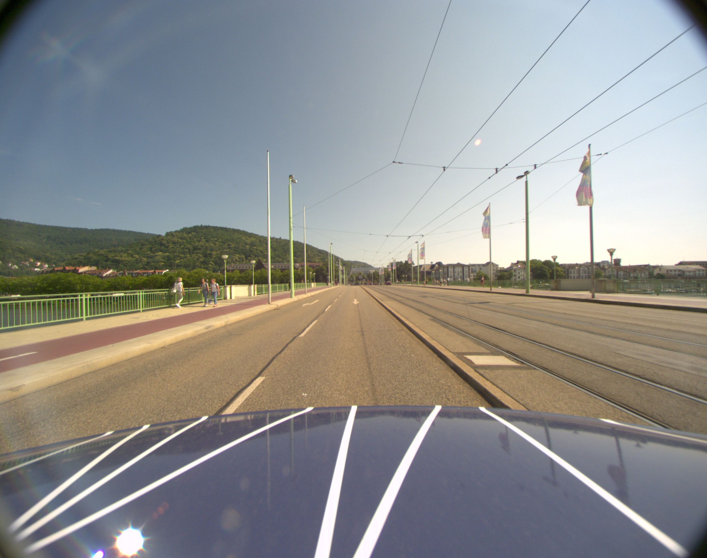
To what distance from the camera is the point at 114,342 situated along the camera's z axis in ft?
22.0

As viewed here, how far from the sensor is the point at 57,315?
8.49 m

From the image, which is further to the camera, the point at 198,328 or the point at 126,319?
the point at 126,319

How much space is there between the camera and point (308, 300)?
870 inches

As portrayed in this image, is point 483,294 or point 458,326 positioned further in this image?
point 483,294

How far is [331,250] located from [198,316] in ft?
164

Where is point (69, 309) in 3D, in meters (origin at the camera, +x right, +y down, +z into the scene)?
(-10.16, 1.11, 8.93)

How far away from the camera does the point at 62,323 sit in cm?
864

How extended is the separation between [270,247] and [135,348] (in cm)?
1065

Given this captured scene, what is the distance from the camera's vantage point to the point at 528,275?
2178 cm

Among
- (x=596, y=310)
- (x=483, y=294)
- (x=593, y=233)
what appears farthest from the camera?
(x=483, y=294)

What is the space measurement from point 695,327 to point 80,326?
20777 mm

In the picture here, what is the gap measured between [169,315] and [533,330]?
14.7m

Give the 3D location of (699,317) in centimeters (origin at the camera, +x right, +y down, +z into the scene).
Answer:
(1400, 155, 999)

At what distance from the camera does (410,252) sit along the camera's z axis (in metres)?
66.3

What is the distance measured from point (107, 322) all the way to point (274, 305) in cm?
781

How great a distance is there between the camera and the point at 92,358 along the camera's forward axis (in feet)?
17.5

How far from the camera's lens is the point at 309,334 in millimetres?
7858

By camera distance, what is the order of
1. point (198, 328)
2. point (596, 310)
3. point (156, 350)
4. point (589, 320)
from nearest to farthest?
1. point (156, 350)
2. point (198, 328)
3. point (589, 320)
4. point (596, 310)

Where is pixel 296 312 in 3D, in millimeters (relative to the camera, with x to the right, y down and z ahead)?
(-3142, 1867, 13632)

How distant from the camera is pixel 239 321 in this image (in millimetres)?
10494

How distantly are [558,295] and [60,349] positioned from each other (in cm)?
2741

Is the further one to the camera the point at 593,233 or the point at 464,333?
the point at 593,233
